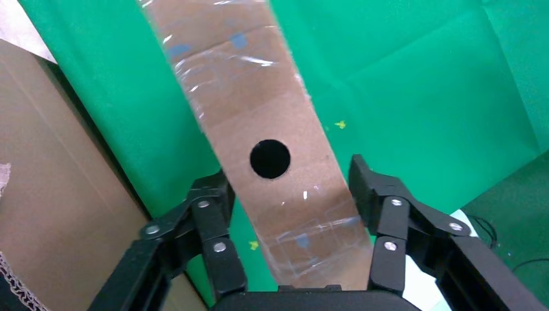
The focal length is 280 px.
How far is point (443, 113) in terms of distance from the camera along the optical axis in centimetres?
44.4

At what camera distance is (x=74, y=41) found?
34.3 centimetres

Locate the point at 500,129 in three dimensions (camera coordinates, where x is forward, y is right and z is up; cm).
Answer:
(46.9, 37.9, 4.9)

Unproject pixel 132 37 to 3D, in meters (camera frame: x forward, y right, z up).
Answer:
(0.354, -0.181, 0.153)

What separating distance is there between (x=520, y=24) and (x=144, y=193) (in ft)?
2.088

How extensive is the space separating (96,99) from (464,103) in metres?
0.540

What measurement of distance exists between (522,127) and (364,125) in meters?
0.299

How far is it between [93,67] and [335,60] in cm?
32.0

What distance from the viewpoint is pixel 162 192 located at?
38.3cm

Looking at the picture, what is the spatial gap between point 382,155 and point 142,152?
346 millimetres

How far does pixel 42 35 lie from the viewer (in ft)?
1.102

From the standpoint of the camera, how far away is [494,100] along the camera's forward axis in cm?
46.0

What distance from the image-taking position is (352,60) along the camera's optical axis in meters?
0.408

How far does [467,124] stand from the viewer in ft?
1.491

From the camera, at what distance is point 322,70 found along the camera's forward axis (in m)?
0.400

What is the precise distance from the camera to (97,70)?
13.80 inches

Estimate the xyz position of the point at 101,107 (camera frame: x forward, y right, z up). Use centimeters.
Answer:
(35.6, -22.1, 6.5)

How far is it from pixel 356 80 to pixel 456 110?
180 millimetres
